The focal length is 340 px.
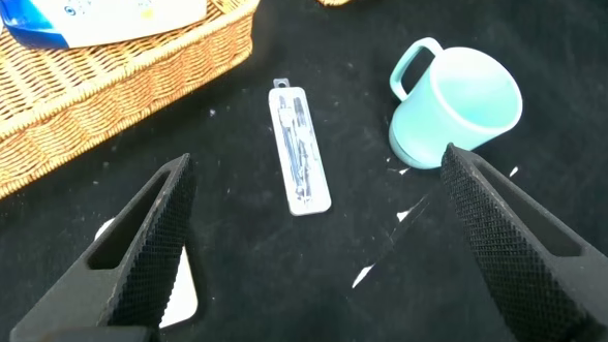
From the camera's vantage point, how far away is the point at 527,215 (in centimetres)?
9.0

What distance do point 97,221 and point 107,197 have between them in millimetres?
20

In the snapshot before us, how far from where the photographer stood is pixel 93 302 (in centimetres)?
6.2

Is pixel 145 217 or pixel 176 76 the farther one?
pixel 176 76

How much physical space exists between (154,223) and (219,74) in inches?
10.71

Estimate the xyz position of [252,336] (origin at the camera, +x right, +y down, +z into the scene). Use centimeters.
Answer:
(-3.9, 12.5, 24.9)

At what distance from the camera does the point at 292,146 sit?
312 mm

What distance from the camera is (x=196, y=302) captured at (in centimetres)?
24.0

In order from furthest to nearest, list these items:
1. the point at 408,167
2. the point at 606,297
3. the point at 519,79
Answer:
the point at 519,79
the point at 408,167
the point at 606,297

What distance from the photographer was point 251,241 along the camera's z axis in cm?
27.6

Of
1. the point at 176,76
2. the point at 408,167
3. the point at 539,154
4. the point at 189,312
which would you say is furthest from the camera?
the point at 539,154

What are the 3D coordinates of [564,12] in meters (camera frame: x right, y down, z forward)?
(0.373, -0.227, 0.491)

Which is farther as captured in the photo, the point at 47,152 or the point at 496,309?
the point at 496,309

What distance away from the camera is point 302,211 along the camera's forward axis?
0.959 ft

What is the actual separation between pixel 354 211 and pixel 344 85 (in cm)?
13.9

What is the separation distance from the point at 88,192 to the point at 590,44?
0.638 metres

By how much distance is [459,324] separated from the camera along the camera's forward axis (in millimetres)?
288

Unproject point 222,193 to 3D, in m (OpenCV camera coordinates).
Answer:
(-0.070, 0.020, 0.285)

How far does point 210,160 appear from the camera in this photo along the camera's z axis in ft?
0.965

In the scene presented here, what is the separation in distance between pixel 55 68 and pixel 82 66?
22mm

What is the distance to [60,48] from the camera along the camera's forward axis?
0.282 meters

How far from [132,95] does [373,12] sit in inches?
11.76

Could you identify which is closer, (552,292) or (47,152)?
(552,292)
